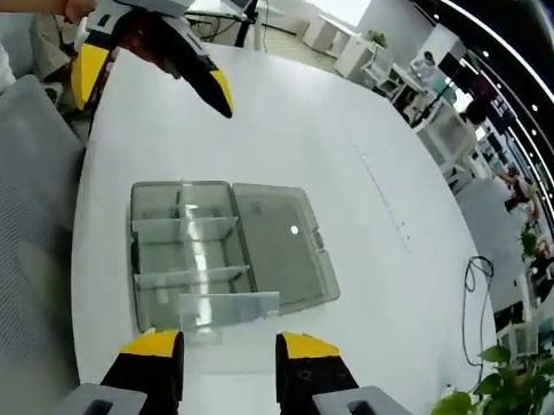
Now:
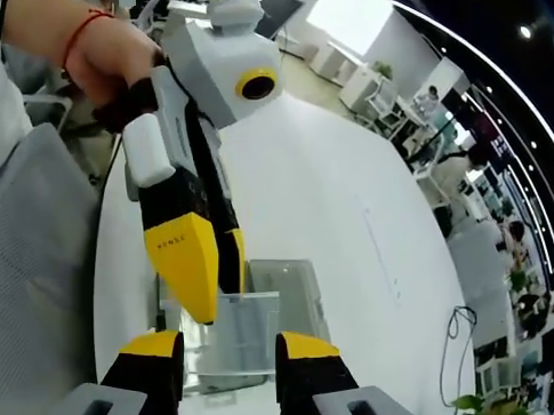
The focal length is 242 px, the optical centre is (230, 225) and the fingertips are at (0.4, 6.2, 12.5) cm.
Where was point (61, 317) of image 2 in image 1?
[38, 266]
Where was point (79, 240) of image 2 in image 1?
[60, 191]
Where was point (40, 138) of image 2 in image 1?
[24, 88]
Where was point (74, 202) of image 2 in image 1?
[56, 150]
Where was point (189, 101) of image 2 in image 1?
[132, 9]
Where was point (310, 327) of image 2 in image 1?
[309, 258]
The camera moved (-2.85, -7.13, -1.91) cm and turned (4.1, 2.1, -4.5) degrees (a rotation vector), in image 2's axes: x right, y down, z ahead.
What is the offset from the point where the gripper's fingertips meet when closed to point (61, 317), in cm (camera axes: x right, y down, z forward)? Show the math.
Match in image 1: (38, 266)
Lens distortion: too large to triangulate
Depth ≈ 21.8 cm
Right of the camera ≈ -19.9 cm
Down from the camera ≈ 10.8 cm
From the fingertips = (right, down, depth) - fingertips = (-19.9, 10.8, 21.8) - (0.4, 6.2, 12.5) = (-20.3, 4.6, 9.3) cm
Is that point where the fingertips would close? no
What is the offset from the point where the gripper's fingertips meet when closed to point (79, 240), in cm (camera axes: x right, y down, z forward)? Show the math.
Match in image 1: (60, 191)
Lens distortion: too large to triangulate
Depth ≈ 27.6 cm
Right of the camera ≈ -20.1 cm
Down from the camera ≈ 2.0 cm
From the fingertips = (right, down, depth) - fingertips = (-20.1, 2.0, 27.6) - (0.4, 6.2, 12.5) = (-20.5, -4.2, 15.1) cm
Is that point where the fingertips would close? no
